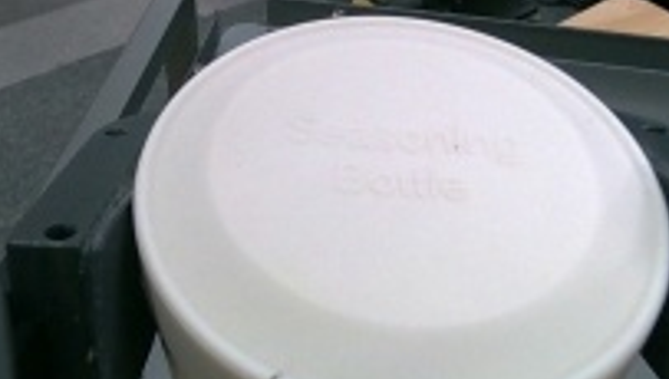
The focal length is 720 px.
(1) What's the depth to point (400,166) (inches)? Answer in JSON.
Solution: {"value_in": 2.8}
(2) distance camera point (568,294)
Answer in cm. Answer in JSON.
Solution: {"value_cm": 6.5}
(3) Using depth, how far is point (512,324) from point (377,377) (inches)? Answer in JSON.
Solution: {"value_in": 0.5}
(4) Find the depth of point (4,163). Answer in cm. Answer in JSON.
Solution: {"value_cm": 136.4}
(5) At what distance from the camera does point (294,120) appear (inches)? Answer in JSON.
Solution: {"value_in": 2.9}
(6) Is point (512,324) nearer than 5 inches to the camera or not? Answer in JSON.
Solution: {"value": true}
